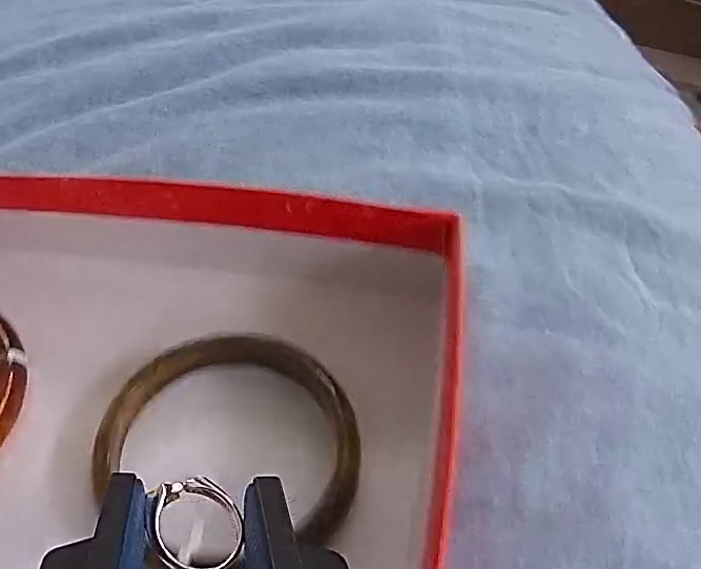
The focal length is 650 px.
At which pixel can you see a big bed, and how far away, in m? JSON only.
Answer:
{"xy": [284, 55], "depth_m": 0.313}

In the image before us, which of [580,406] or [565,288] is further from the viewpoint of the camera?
[565,288]

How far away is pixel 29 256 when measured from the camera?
21.4cm

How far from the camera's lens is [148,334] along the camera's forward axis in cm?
19.6

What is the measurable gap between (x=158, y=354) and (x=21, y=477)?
0.185ft

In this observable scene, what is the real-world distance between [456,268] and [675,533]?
0.329 feet

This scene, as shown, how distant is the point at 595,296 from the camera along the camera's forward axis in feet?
0.714

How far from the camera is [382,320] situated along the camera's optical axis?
7.70 inches

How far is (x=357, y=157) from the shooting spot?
0.847ft

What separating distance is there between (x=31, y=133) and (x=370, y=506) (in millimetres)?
226

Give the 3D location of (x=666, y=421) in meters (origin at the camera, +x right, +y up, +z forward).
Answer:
(0.103, -0.040, 0.186)

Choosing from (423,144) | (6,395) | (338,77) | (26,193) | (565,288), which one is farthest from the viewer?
(338,77)

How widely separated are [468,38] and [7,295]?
10.63 inches

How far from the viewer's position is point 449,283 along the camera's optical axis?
0.179 metres

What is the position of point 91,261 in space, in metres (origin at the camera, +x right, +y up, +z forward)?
(-0.089, 0.009, 0.213)

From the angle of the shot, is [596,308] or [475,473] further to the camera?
[596,308]

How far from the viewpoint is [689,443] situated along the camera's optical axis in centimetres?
18.2

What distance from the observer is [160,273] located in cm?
21.1
